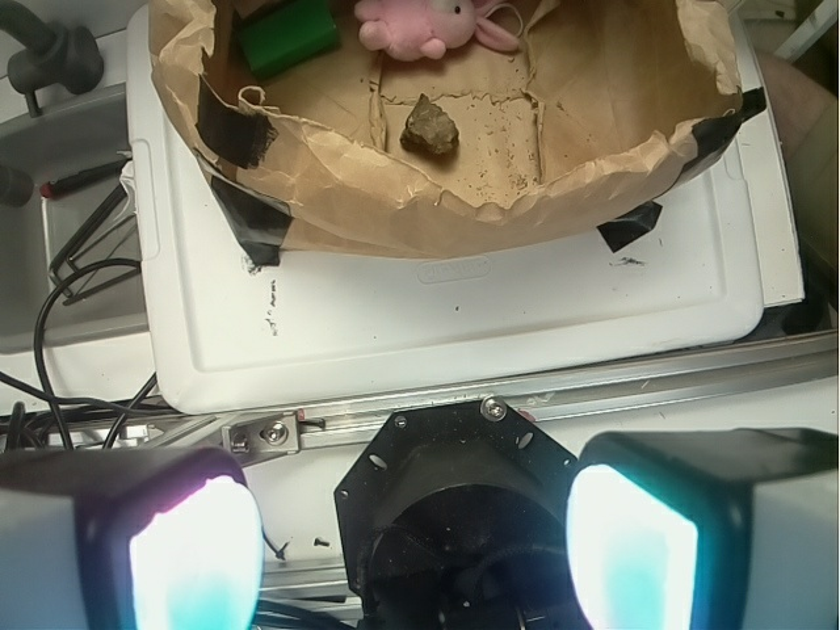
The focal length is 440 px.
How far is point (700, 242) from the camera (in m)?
0.29
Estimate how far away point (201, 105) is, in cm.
15.9
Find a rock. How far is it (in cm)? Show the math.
Pixel: (429, 131)
Opposite edges: (408, 117), (456, 145)
Size in pixels = √((456 - 408)² + (145 - 117)²) = 56 px
Real size ≈ 3.4 cm
Distance from the camera = focal length × real size / size in pixels = 440 × 3.4 / 56 = 26.7 cm
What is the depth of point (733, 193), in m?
0.29
